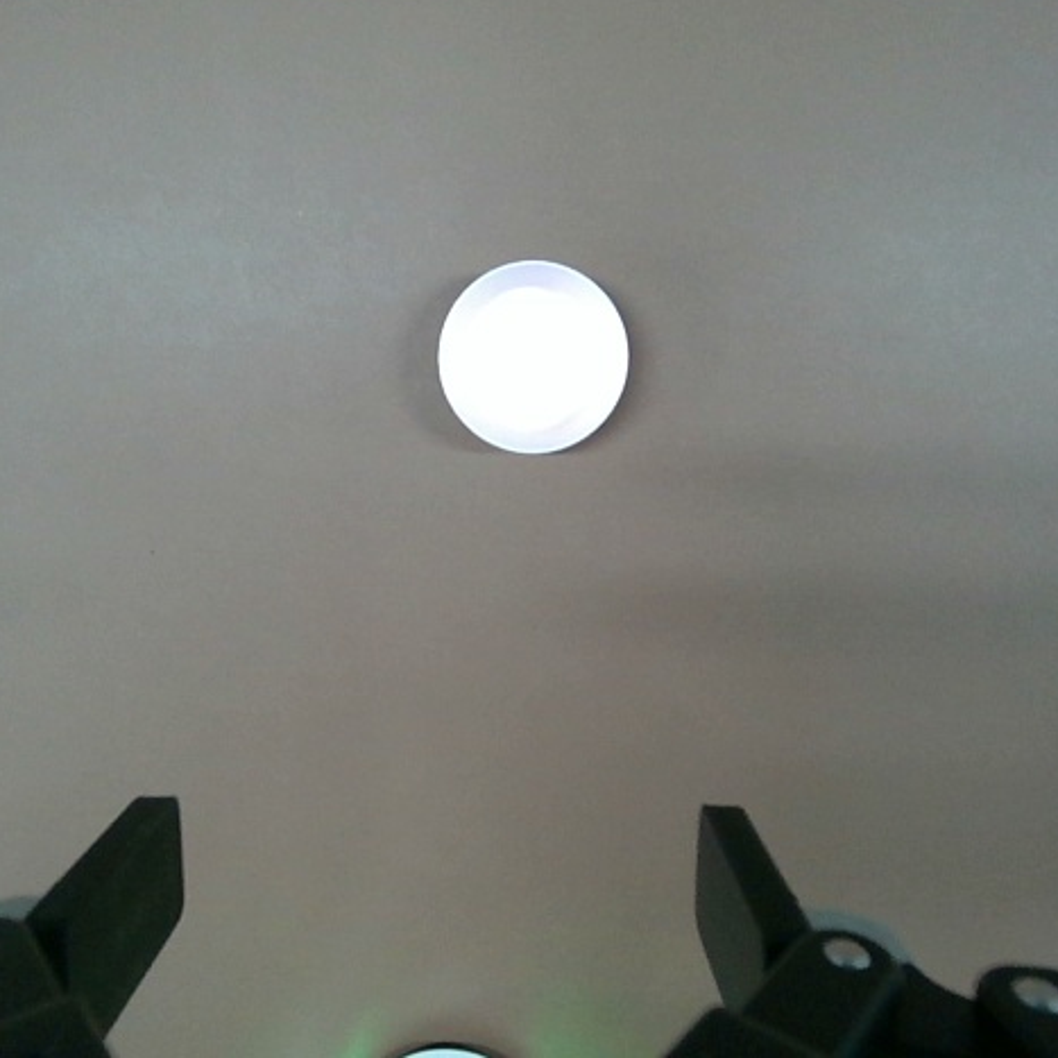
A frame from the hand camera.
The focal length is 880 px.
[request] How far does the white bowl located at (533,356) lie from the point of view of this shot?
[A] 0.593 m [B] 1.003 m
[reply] A
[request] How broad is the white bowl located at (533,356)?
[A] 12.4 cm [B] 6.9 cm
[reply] A
